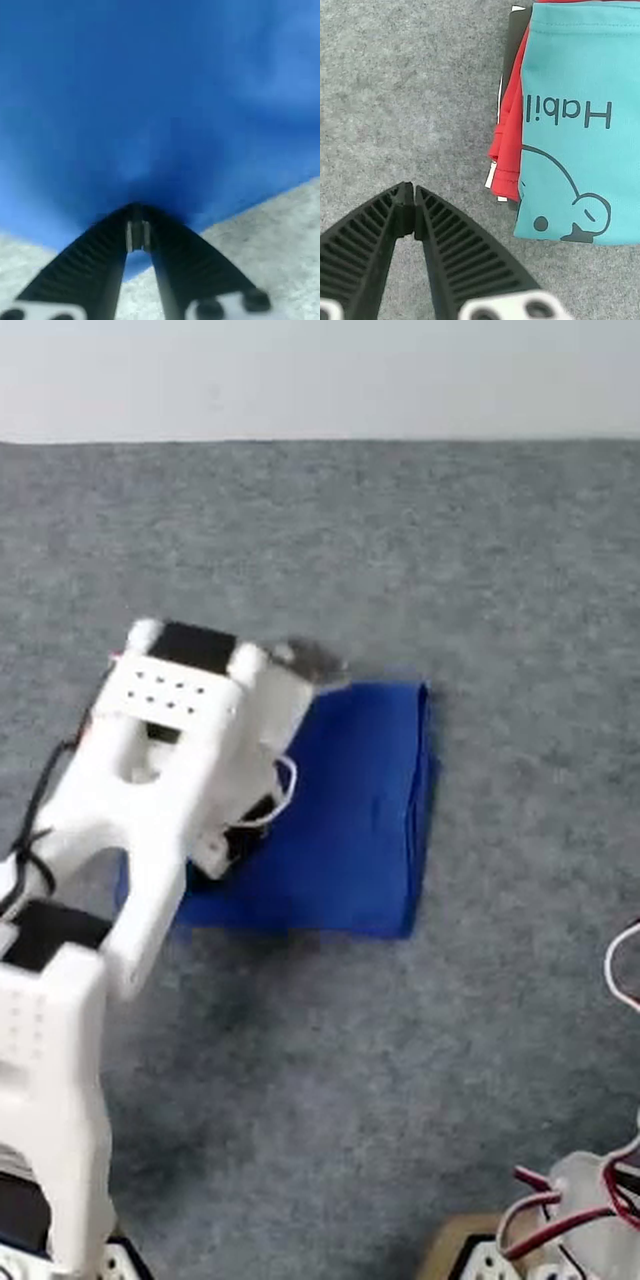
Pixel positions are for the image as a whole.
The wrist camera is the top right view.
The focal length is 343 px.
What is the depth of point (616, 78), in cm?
23.2
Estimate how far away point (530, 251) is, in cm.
29.6
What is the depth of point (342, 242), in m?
0.10
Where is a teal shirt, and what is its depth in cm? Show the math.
Pixel: (597, 122)
Edges: (593, 1), (593, 242)
Size in pixels = 242 - 1 = 241 px
Actual size ≈ 16.0 cm
Distance from the camera = focal length · actual size / size in pixels = 343 · 16.0 / 241 = 22.8 cm
